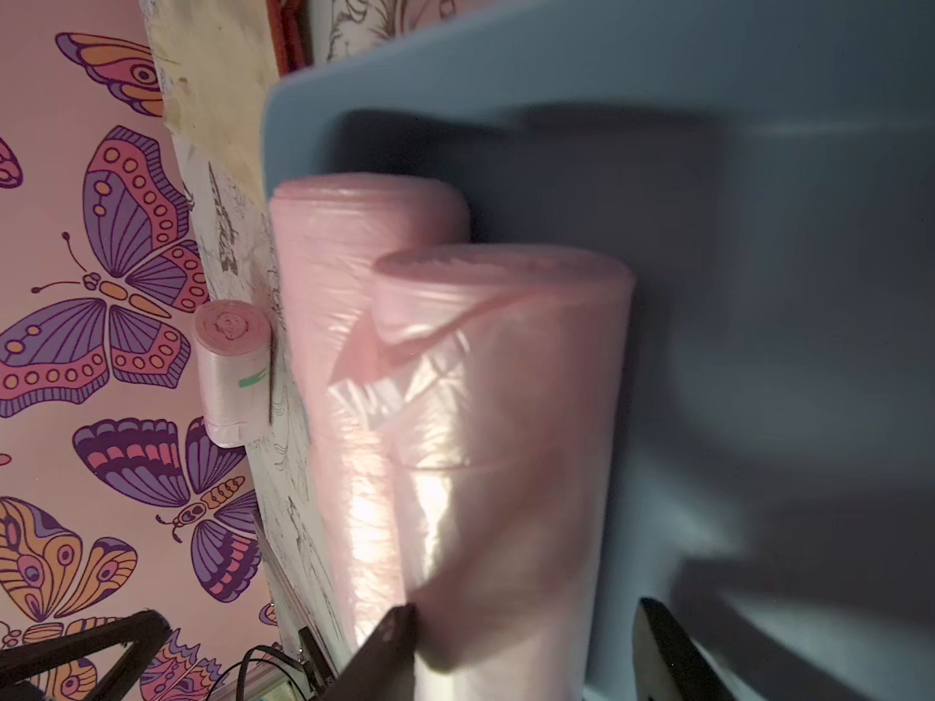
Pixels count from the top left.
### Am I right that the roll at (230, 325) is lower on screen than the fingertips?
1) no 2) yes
1) no

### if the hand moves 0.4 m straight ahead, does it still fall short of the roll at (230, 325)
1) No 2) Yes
1) No

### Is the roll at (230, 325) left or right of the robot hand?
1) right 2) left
2) left

